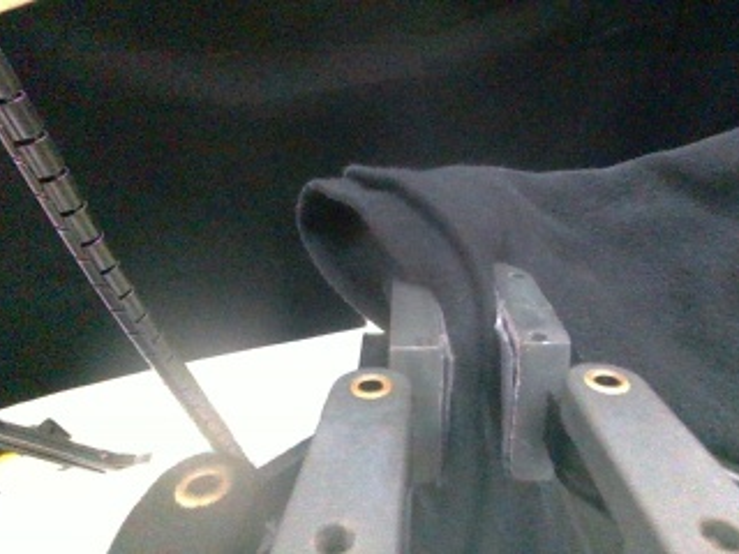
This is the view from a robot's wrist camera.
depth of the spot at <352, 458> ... 6.1 centimetres.
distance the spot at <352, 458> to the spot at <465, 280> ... 5.5 centimetres.
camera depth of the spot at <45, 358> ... 117.8 centimetres.
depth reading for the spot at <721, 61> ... 100.2 centimetres.
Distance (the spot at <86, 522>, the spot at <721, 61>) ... 165.3 centimetres.
